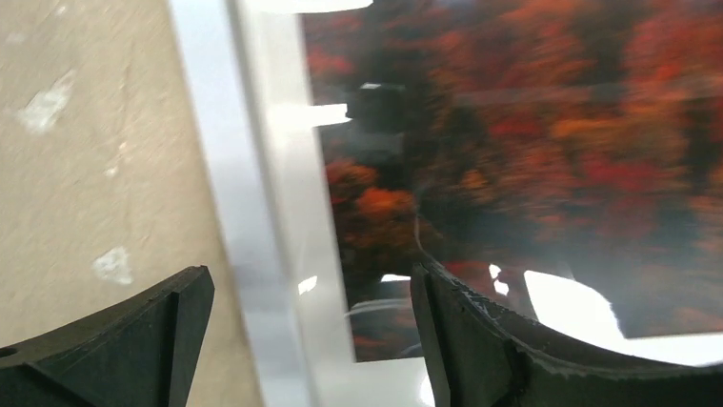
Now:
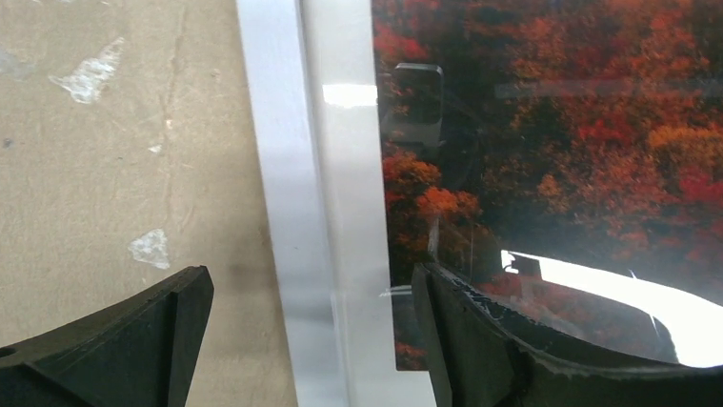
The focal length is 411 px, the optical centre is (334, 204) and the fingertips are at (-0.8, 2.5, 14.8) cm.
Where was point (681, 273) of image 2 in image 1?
[595, 248]
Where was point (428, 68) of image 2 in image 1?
[357, 82]
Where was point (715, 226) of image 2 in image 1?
[619, 203]
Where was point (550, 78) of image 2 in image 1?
[463, 84]
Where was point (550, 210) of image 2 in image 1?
[476, 201]
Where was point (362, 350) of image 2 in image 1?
[321, 345]
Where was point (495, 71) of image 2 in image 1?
[415, 80]
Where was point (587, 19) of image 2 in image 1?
[488, 32]
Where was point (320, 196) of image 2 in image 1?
[268, 203]
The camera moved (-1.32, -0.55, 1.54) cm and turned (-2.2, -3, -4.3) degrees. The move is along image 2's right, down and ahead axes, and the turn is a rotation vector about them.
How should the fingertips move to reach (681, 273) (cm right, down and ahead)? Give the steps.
Same point in image 1: (595, 248)
Lens distortion: small
With the camera's turn undone = (595, 248) rotated by (2.2, 3, 4.3) degrees = (621, 254)
Shift in x = 621 - 681 = -60 px
Pixels from centre = 621 - 334 = 287 px
Depth = (focal length * move right - pixels from centre * move ahead) / shift = (411 * (-1.32) - 287 * 1.54) / (-60) = (-542.52 - 441.98) / (-60) = -984.5 / (-60) = 16.4 cm
Right of the camera ~ 14.1 cm
Down from the camera ~ 2.8 cm
Offset = (right, down, depth) - fingertips = (14.1, 2.8, 16.4) - (-0.8, 2.5, 14.8) = (14.9, 0.3, 1.6) cm
Between the fingers? no
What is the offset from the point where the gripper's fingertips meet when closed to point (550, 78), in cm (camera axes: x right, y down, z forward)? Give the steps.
Same point in image 1: (463, 84)
Lens distortion: small
With the camera's turn undone = (463, 84) rotated by (2.2, 3, 4.3) degrees = (498, 75)
Shift in x = 498 - 550 = -52 px
Pixels from centre = 498 - 334 = 164 px
Depth = (focal length * move right - pixels from centre * move ahead) / shift = (411 * (-1.32) - 164 * 1.54) / (-52) = (-542.52 - 252.56) / (-52) = -795.08 / (-52) = 15.3 cm
Right of the camera = (x - centre x) * depth / focal length = (550 - 334) * 15.3 / 411 = 8.0 cm
Down from the camera = (y - centre y) * depth / focal length = (78 - 204) * 15.3 / 411 = -4.7 cm
Offset = (right, down, depth) - fingertips = (8.0, -4.7, 15.3) - (-0.8, 2.5, 14.8) = (8.8, -7.2, 0.5) cm
Between the fingers? no
